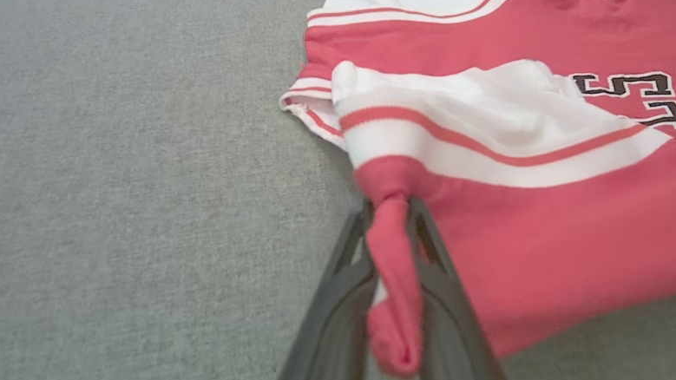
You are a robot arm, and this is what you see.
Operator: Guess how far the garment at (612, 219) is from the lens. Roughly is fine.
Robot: 13 cm.
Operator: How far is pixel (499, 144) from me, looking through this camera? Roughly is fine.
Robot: 16 cm.
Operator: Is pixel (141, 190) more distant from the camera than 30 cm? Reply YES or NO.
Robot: NO.
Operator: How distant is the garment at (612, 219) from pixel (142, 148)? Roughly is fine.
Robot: 19 cm.
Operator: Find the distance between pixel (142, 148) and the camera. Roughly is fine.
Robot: 20 cm.
